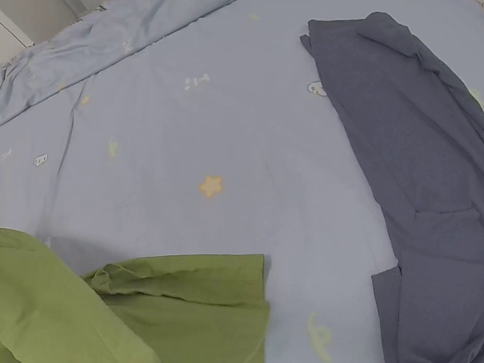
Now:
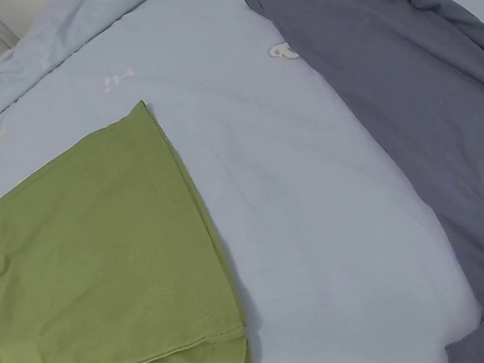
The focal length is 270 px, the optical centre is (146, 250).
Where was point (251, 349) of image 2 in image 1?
[264, 262]
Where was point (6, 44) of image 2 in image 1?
[70, 8]
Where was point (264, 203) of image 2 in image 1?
[283, 187]
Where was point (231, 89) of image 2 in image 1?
[276, 111]
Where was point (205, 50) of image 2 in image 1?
[264, 74]
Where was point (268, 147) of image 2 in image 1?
[292, 155]
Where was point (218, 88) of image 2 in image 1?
[268, 108]
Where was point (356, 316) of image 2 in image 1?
[322, 254]
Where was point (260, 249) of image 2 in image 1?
[277, 212]
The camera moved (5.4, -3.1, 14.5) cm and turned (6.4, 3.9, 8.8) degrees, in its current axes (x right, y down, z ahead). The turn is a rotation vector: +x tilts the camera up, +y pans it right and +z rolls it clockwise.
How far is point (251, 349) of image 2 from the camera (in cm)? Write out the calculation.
Match in image 1: (264, 262)
Lens distortion: too large to triangulate
Depth by eye: about 15.1 cm
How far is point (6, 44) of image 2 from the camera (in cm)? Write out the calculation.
Match in image 1: (70, 8)
Lens distortion: too large to triangulate
Depth by eye: about 120.7 cm
